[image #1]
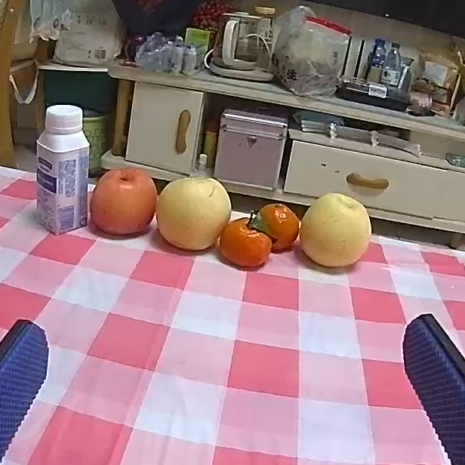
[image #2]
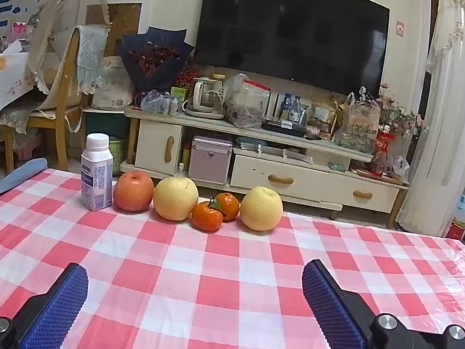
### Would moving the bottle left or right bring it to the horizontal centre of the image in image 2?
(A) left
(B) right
(B) right

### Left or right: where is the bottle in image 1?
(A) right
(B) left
(B) left

